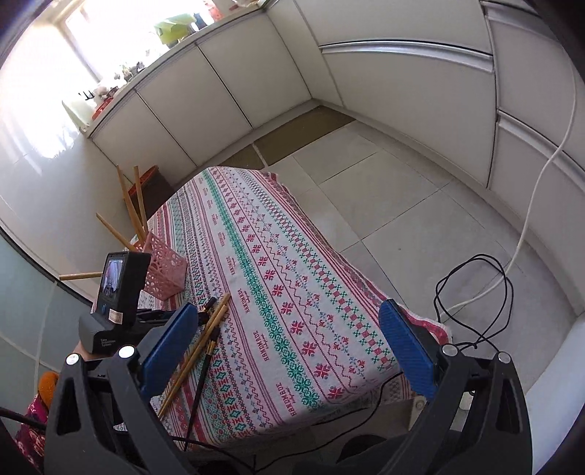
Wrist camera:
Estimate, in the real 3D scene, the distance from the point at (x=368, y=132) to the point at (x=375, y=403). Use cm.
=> around 94.6 centimetres
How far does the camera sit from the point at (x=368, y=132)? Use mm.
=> around 840 millimetres
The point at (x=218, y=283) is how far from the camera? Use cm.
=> around 33.1 centimetres
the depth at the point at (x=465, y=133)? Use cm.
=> around 34.9 centimetres
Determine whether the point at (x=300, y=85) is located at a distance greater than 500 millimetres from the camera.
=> yes
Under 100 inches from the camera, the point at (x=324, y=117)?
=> yes
